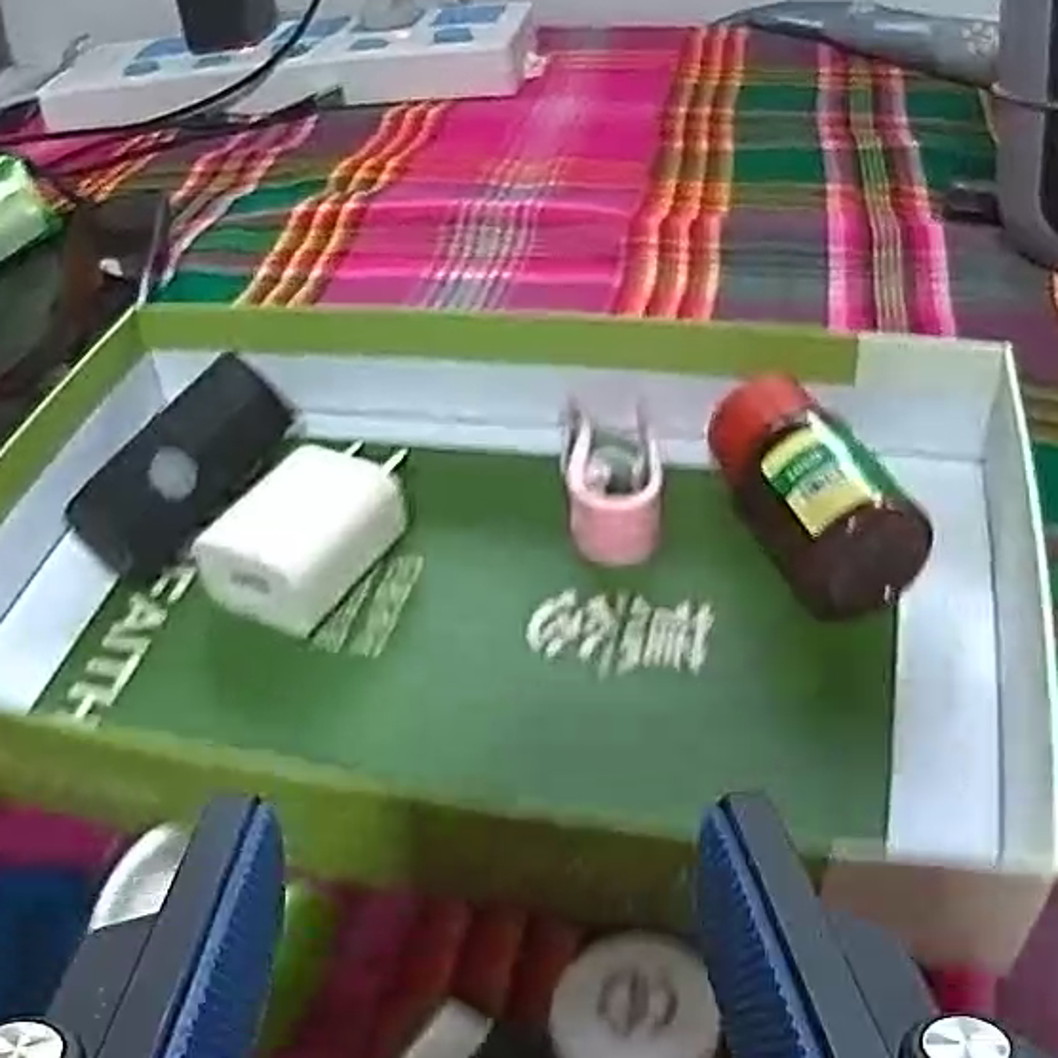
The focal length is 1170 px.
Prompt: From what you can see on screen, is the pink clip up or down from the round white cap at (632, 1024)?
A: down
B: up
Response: B

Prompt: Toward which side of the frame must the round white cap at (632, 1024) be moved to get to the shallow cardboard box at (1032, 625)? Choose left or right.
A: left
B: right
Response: B

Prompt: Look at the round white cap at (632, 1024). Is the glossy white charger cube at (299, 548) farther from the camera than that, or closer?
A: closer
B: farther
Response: B

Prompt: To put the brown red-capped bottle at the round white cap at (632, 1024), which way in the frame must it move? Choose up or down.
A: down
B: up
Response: A

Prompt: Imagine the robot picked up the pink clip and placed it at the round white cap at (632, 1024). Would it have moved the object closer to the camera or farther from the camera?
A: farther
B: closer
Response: B

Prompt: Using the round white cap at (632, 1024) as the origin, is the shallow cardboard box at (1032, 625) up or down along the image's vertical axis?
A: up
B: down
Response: A

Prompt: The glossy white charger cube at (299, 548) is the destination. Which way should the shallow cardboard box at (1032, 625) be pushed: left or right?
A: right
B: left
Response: B

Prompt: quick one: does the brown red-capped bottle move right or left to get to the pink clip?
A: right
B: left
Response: B

